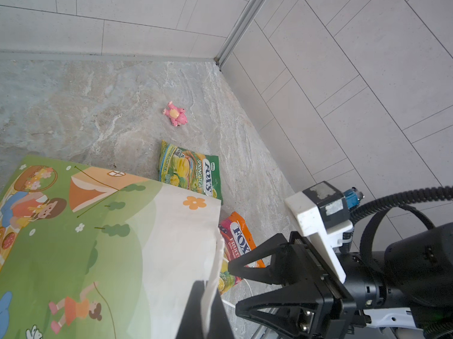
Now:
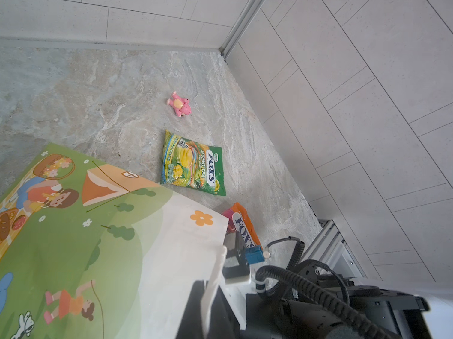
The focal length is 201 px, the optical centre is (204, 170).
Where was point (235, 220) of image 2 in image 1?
[233, 230]
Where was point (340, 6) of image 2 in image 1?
[331, 17]
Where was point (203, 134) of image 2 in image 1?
[199, 143]
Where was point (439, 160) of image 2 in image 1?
[433, 166]
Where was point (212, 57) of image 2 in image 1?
[207, 67]
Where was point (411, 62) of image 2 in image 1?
[401, 70]
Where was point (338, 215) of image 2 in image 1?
hidden
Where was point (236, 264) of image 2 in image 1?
moved
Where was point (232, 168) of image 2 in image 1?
[229, 176]
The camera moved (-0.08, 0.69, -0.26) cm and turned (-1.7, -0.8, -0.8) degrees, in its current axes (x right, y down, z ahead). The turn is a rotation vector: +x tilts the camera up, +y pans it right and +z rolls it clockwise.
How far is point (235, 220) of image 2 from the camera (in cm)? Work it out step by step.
Match in image 1: (233, 230)
Lens distortion: small
With the camera's turn undone = (233, 230) rotated by (1.7, 0.8, 0.8) degrees = (235, 224)
Disparity in y = 224 − 220 = 4 px, too small to triangulate
Depth ≈ 45.5 cm
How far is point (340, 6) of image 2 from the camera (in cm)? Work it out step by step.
Match in image 1: (331, 17)
Lens distortion: small, but non-square pixels can throw off triangulation
Depth ≈ 53.2 cm
